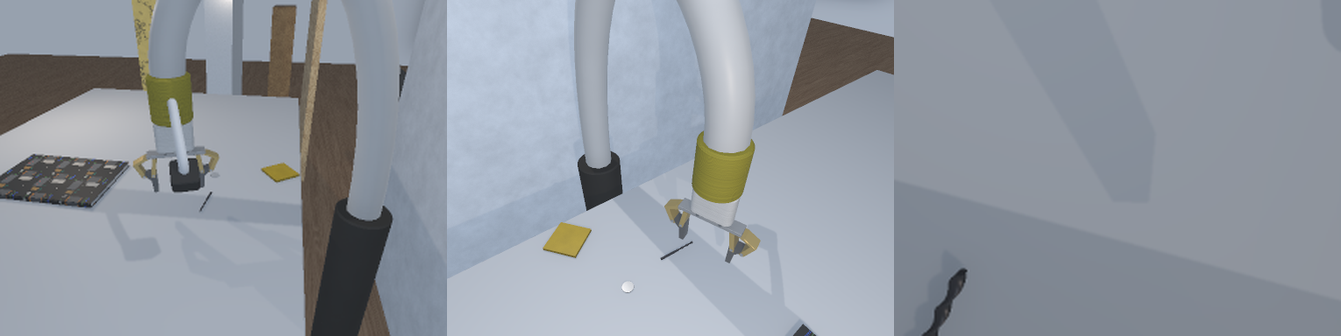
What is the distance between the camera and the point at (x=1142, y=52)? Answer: 11.9 cm
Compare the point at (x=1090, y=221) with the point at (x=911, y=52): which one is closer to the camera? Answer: the point at (x=911, y=52)
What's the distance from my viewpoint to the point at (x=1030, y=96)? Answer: 12.1 cm
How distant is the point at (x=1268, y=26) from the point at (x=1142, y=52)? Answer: 2.5 cm
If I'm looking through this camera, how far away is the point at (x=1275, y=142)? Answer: 13.1 cm
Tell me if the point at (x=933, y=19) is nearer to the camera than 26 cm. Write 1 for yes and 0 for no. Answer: 1
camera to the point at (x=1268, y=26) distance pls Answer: 11.9 cm
